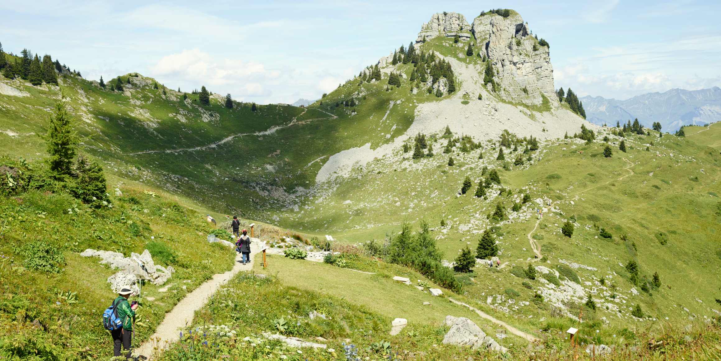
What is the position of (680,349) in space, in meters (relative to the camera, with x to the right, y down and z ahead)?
(8.04, 4.22, 9.33)

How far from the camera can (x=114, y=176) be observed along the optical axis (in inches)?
2157

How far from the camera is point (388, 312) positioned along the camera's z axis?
21672mm

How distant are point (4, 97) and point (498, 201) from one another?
4115 inches

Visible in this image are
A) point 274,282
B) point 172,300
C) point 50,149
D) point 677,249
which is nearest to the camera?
point 172,300

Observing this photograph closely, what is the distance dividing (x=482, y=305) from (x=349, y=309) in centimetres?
1415

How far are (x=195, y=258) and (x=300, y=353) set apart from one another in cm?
1422

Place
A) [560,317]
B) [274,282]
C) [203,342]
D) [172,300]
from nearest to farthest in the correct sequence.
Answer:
[203,342]
[172,300]
[274,282]
[560,317]

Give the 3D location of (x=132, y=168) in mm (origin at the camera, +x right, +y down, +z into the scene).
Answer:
(-45332, -2293, 74062)

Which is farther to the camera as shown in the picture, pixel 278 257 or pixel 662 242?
pixel 662 242

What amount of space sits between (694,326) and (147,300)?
20.5m

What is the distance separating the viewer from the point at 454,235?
6931cm

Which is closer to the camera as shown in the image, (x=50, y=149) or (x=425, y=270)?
(x=50, y=149)

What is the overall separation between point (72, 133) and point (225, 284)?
18.1 m

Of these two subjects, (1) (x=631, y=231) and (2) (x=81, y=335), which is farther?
(1) (x=631, y=231)

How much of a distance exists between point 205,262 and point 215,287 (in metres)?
4.37

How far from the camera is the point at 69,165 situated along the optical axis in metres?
26.9

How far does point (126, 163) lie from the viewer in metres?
76.9

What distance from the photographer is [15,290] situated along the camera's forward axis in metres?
13.4

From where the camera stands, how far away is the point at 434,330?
61.6ft

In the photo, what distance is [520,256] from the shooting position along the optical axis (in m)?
54.6

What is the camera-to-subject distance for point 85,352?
11789 millimetres

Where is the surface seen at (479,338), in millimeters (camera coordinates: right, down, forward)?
(5480, 7245, 17078)
